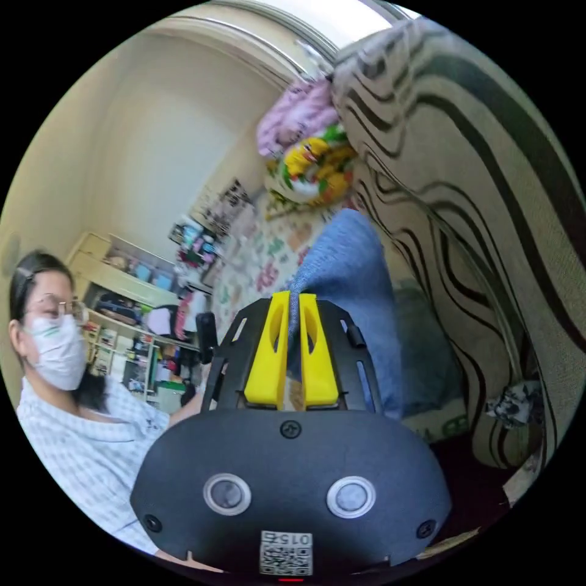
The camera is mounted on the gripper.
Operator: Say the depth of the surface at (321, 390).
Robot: The surface at (321, 390) sits 6.1 cm from the camera.
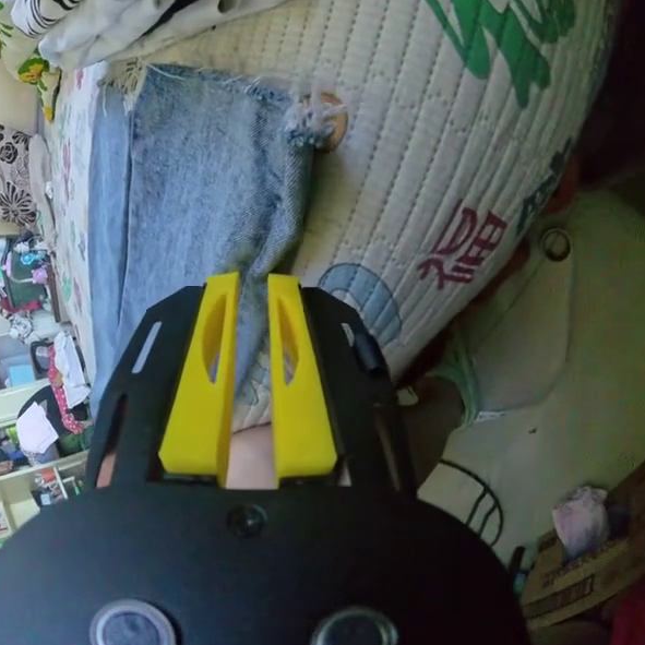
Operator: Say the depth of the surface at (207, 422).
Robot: The surface at (207, 422) sits 6.5 cm from the camera.
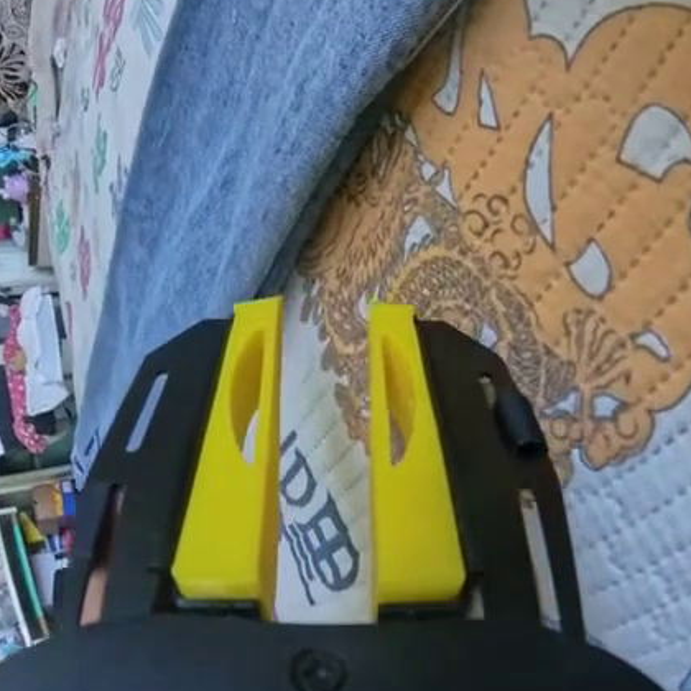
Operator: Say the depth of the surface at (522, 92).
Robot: The surface at (522, 92) sits 10.7 cm from the camera.
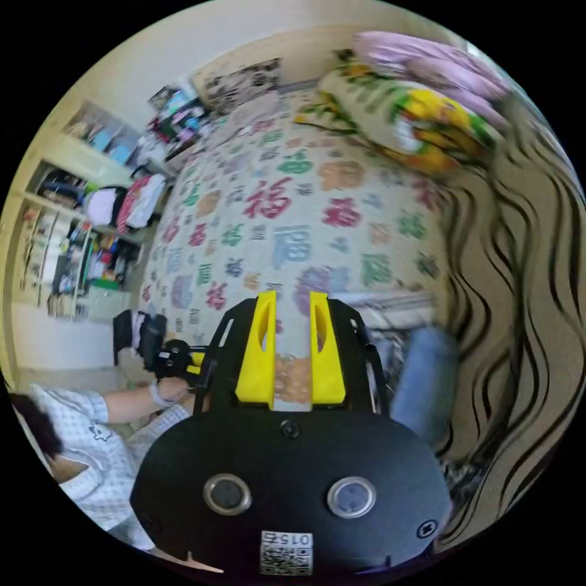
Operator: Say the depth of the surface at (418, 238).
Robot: The surface at (418, 238) sits 40.5 cm from the camera.
